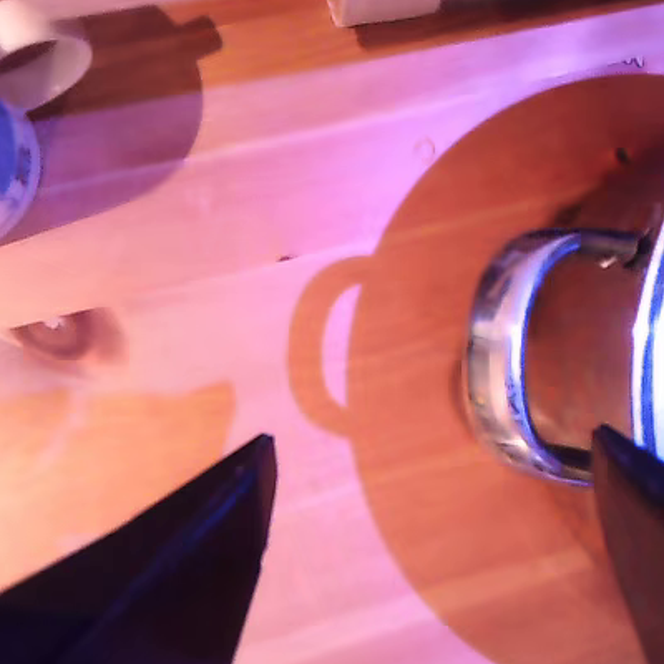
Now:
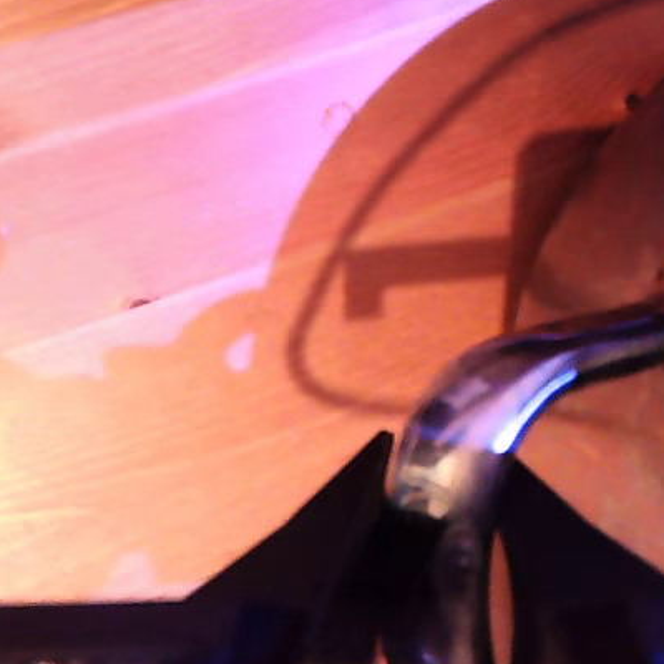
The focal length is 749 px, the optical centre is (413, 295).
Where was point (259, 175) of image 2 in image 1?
[370, 181]
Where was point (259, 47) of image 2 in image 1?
[378, 100]
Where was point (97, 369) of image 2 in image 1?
[251, 300]
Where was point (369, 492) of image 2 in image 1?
on the gripper
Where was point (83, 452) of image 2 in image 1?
[236, 356]
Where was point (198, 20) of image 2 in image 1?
[341, 81]
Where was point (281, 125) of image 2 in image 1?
[387, 150]
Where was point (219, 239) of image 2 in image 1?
[340, 221]
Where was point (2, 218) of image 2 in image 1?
[204, 194]
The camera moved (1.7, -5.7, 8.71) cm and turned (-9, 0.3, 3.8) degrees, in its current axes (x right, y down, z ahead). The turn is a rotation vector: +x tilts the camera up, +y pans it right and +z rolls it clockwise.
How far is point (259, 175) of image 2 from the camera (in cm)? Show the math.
In image 1: (370, 181)
Lens distortion: small
Corrected for the turn = (370, 181) rotated by (9, -0.3, -3.8) degrees = (353, 60)
Parallax in y = 60 - 175 = -115 px
Pixels from centre = 60 - 295 = -235 px
Depth = (focal length * move down - pixels from centre * move ahead) / parallax = (749 * (-5.7) - (-235) * 8.71) / (-115) = (-4269.3 - (-2046.85)) / (-115) = -2222.45 / (-115) = 19.3 cm
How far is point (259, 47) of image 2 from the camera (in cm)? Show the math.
In image 1: (378, 100)
Lens distortion: small
Corrected for the turn = (378, 100) rotated by (9, -0.3, -3.8) degrees = (354, -29)
Parallax in x = 354 - 259 = 95 px
Pixels from centre = 354 - 413 = -59 px
Depth = (focal length * move right - pixels from centre * move ahead) / parallax = (749 * 1.7 - (-59) * 8.71) / 95 = (1273.3 - (-513.89)) / 95 = 1787.19 / 95 = 18.8 cm
